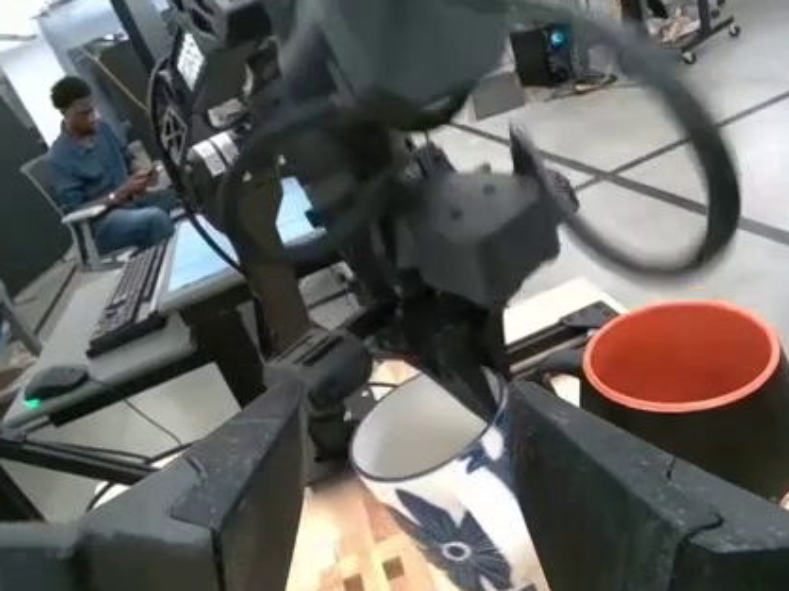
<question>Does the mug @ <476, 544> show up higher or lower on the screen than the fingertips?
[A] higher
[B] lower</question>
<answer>B</answer>
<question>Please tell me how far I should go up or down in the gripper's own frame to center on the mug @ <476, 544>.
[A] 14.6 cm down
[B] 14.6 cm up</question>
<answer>A</answer>
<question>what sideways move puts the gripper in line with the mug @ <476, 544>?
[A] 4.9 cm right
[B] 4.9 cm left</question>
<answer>A</answer>
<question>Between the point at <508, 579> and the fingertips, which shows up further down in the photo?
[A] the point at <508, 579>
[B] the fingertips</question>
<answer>A</answer>
